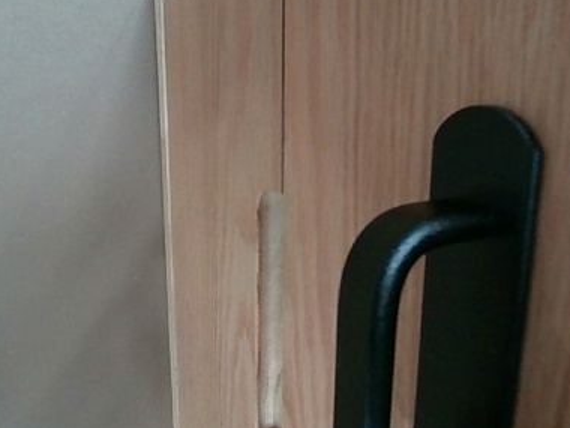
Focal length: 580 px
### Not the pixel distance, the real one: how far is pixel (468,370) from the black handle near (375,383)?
3.2 cm

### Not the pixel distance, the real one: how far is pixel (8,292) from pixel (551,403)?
30.0 cm

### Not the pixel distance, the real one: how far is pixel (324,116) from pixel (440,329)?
8.1 cm

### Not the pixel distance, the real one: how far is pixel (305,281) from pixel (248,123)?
7.4 cm

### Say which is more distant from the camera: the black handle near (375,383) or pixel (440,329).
pixel (440,329)

